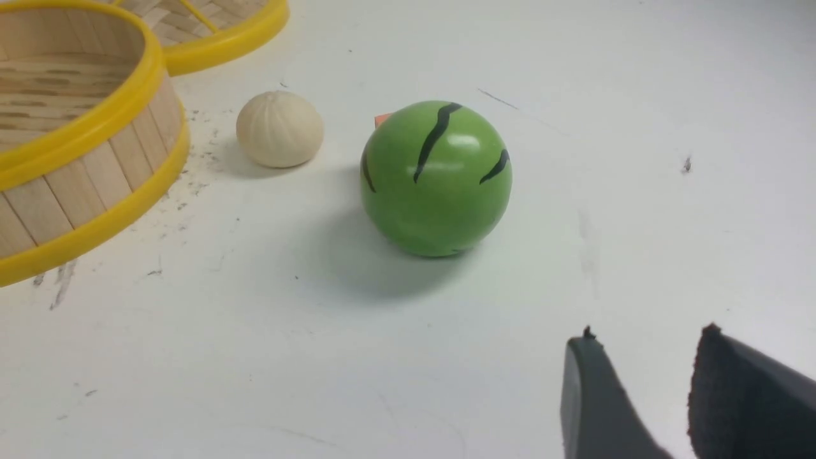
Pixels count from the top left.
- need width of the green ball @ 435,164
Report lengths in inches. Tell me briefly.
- 2.8 inches, roughly.
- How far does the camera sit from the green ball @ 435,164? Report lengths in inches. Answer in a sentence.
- It's about 10.0 inches away.
